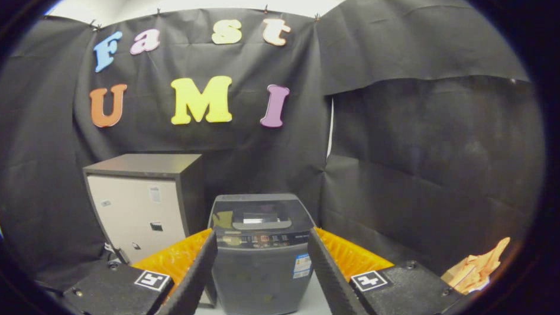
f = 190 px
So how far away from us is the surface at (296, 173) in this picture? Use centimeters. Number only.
101.1
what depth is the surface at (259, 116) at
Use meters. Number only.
0.911
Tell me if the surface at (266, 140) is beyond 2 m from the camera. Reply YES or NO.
NO.
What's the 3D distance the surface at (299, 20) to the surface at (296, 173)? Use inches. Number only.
40.6
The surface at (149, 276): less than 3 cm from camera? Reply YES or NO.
NO.
